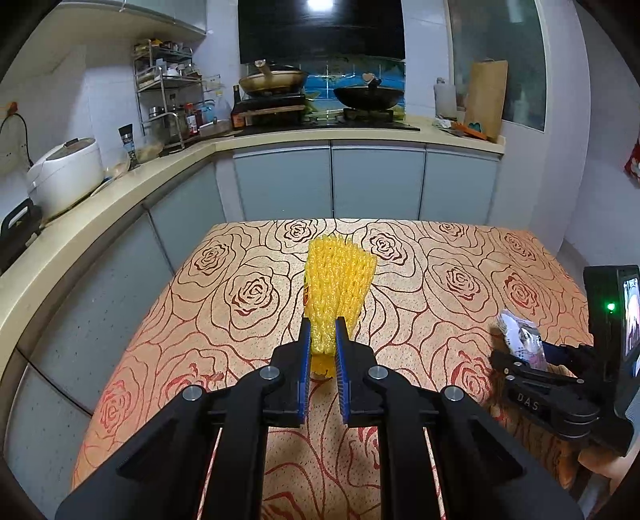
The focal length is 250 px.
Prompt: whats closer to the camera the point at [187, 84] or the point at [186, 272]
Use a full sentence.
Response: Between the point at [187, 84] and the point at [186, 272], the one more in the foreground is the point at [186, 272].

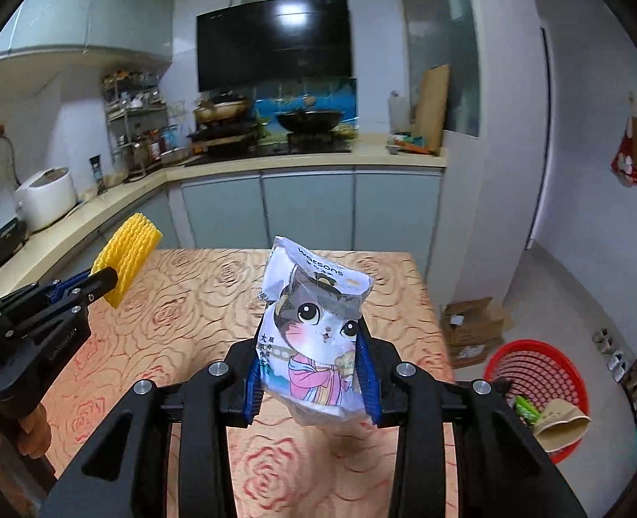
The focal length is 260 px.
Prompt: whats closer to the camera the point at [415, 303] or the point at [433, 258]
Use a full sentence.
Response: Between the point at [415, 303] and the point at [433, 258], the one more in the foreground is the point at [415, 303].

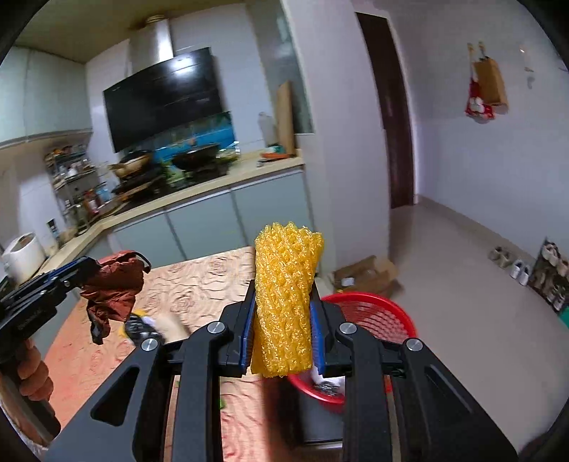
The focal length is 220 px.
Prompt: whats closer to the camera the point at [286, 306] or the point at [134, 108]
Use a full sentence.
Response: Between the point at [286, 306] and the point at [134, 108], the one more in the foreground is the point at [286, 306].

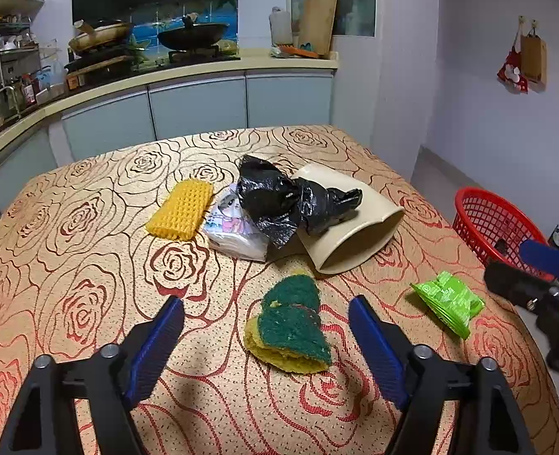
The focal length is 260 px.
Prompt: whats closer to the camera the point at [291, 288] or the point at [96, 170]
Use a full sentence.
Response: Between the point at [291, 288] and the point at [96, 170], the one more in the foreground is the point at [291, 288].

